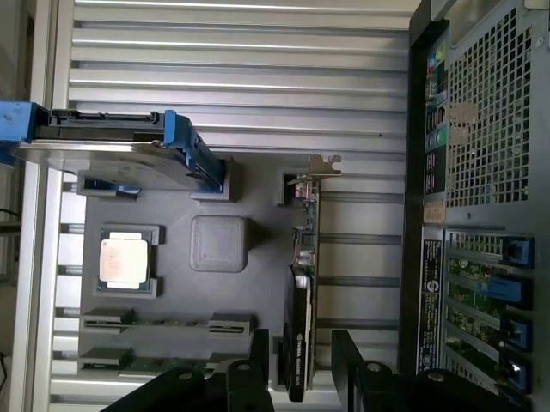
<question>Camera-to-gpu located at (x=302, y=284) range (centimeters)?</question>
<answer>I'd estimate 23.2 centimetres.</answer>
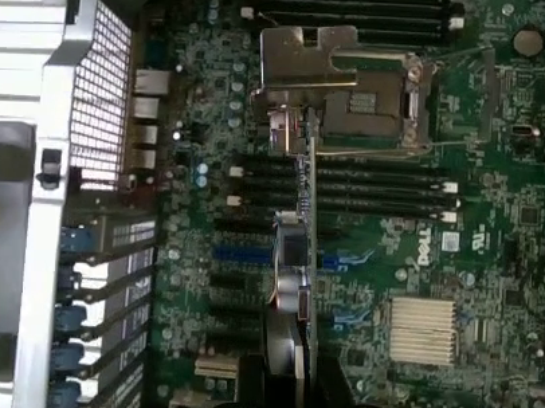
<question>Camera-to-spot at pixel (x=436, y=105) range (centimeters)?</question>
<answer>I'd estimate 38.4 centimetres.</answer>
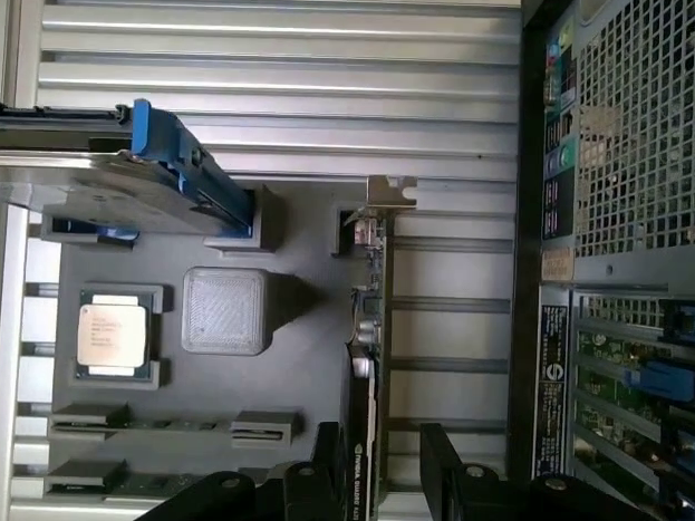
<question>Camera-to-small square CPU chip located at (x=113, y=334) range (centimeters)?</question>
<answer>I'd estimate 26.6 centimetres.</answer>
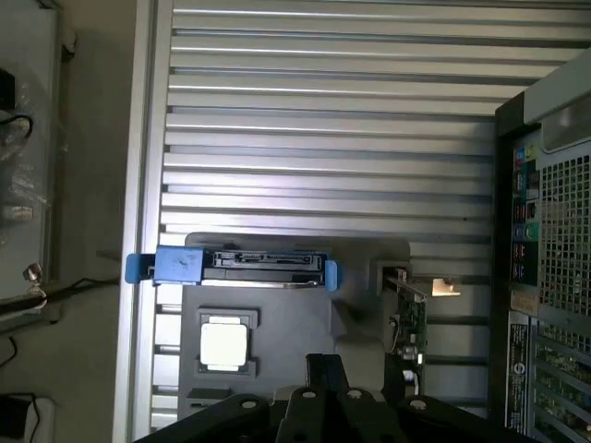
<question>Camera-to-spot at pixel (x=83, y=224) range (centimeters)?</question>
<answer>I'd estimate 120.6 centimetres.</answer>
